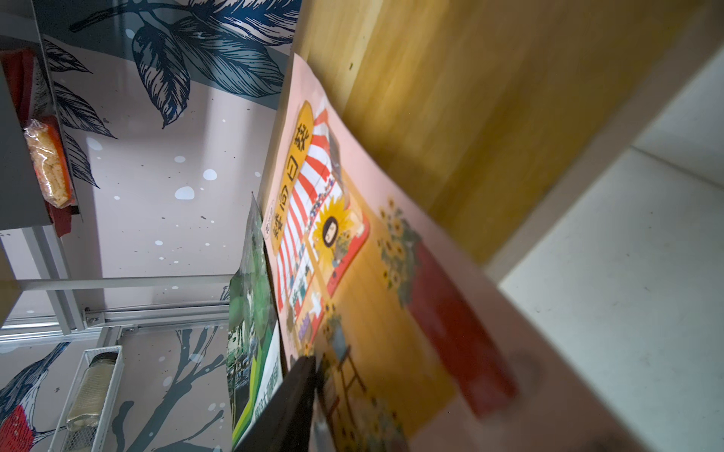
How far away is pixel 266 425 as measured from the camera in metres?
0.063

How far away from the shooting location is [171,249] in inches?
21.83

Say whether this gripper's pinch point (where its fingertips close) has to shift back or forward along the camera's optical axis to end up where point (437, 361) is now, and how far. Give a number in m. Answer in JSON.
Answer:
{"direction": "back", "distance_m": 0.037}

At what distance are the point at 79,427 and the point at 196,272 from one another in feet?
0.955

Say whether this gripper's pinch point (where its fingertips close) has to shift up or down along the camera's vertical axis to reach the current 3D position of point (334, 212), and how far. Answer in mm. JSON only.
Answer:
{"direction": "up", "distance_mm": 55}

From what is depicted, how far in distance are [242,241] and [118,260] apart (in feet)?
0.771

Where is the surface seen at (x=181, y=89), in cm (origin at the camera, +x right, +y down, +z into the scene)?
(-27.6, -19.0, 38.4)

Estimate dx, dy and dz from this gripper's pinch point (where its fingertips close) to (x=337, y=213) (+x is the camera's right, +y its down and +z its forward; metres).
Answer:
(-0.010, -0.054, 0.001)

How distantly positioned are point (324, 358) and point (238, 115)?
45.0 cm

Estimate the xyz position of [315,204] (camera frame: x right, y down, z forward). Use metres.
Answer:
(-0.021, -0.008, 0.113)

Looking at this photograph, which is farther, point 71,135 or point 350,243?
point 71,135

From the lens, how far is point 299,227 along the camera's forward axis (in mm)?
126

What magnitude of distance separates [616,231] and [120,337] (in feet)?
2.765

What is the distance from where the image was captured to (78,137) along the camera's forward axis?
0.378m

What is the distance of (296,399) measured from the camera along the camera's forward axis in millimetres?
73

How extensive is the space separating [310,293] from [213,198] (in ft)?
1.631

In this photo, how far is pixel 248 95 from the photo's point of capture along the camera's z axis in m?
0.418

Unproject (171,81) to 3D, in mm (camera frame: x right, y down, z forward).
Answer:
(-284, -196, 374)

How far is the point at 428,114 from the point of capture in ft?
0.227

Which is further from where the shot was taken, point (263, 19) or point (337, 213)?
point (263, 19)

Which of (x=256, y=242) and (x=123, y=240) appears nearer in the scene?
(x=256, y=242)

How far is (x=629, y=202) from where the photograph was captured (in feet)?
0.482

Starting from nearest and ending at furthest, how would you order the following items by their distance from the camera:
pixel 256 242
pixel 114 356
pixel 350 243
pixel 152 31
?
1. pixel 350 243
2. pixel 256 242
3. pixel 152 31
4. pixel 114 356

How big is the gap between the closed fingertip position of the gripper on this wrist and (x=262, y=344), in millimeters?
101

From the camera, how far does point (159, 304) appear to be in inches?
24.98

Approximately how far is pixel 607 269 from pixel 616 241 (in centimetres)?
1.6

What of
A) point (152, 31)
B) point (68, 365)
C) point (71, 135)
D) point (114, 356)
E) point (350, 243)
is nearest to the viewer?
point (350, 243)
